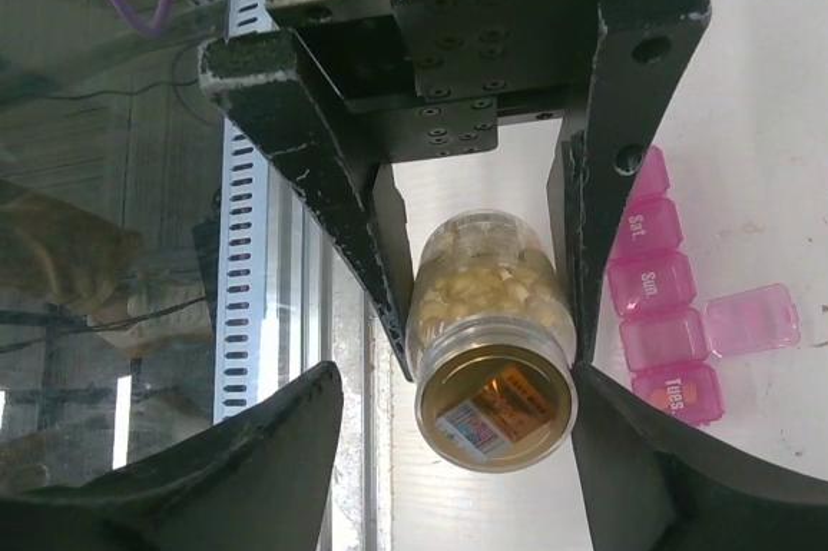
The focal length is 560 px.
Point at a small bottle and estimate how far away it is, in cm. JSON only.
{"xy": [492, 335], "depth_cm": 13.2}
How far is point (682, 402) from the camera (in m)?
0.265
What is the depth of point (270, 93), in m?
0.111
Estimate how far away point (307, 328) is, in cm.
35.3
